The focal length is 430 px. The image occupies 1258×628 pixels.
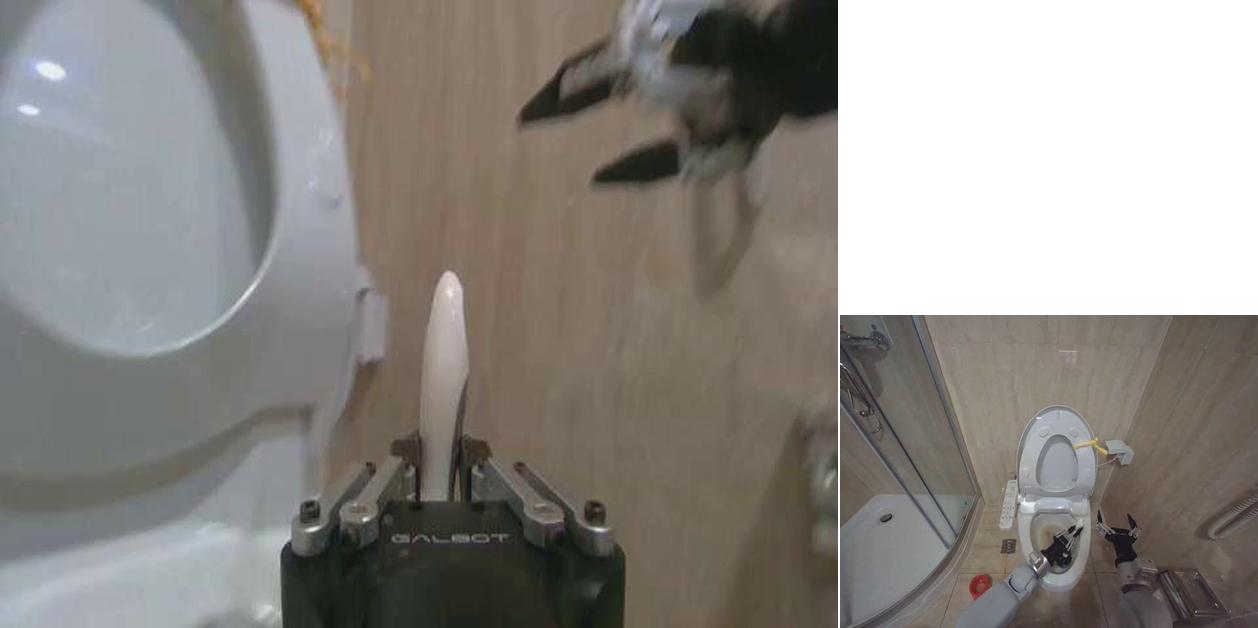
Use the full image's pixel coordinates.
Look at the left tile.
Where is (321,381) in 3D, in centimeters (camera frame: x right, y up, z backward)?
(-9.2, -4.5, -39.4)

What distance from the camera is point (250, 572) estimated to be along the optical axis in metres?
0.319

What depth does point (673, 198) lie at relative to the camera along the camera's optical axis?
1.756 feet

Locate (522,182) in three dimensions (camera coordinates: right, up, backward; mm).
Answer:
(163, 160, -672)

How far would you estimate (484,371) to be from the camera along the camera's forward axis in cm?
69.5

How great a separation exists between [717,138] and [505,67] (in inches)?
20.22

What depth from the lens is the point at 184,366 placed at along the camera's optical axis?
294 millimetres

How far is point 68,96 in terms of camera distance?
309 millimetres

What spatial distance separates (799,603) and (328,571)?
560 millimetres

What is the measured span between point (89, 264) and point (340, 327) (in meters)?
0.191

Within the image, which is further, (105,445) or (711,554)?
(711,554)

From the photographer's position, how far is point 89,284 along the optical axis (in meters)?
0.303

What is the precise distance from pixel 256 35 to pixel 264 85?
33mm

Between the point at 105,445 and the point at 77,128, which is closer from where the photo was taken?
the point at 105,445

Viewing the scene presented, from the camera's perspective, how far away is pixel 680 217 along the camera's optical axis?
20.82 inches

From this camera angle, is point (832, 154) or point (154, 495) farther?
point (832, 154)

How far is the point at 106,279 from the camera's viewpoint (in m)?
0.313

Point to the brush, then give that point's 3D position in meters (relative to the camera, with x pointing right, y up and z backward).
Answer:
(442, 379), at (0.009, -0.020, -0.180)
